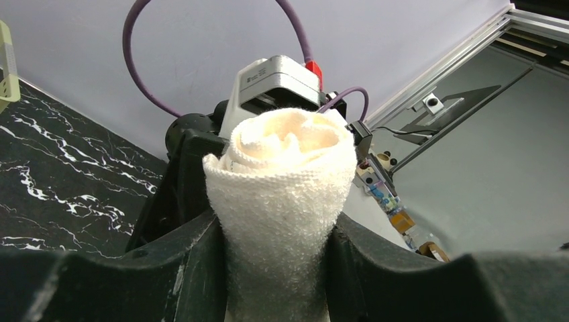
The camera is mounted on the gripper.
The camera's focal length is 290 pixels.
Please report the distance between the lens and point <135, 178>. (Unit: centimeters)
About 62.2 cm.

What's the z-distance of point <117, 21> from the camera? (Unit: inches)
Roughly 22.3 in from the viewpoint.

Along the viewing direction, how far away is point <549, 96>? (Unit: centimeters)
266.8 cm, roughly.

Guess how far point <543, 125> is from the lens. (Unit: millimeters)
Roughly 2558 mm from the viewpoint.

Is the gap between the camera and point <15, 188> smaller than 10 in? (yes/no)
No

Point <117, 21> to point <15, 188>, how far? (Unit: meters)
My estimate is 0.359 m.

